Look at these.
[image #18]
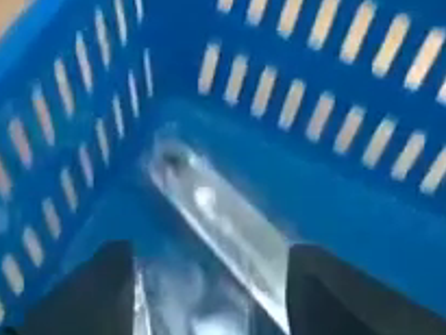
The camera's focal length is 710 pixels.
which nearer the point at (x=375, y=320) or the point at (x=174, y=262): The point at (x=375, y=320).
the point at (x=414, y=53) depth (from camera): 14 centimetres.
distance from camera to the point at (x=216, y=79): 16 centimetres.
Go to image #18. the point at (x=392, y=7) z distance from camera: 14 centimetres.
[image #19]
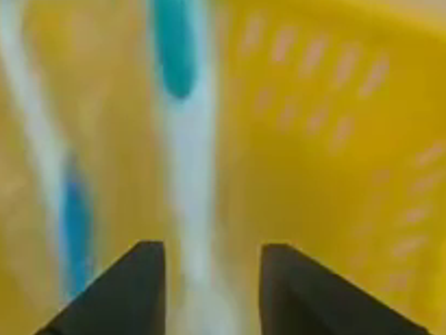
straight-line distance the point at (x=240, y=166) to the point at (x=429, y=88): 5 centimetres.
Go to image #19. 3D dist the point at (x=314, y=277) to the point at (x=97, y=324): 3 centimetres.
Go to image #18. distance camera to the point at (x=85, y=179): 14 centimetres.
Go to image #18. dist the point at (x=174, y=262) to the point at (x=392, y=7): 7 centimetres.
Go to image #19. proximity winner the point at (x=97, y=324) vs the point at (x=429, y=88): The point at (x=97, y=324).
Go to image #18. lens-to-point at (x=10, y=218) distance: 12 centimetres.
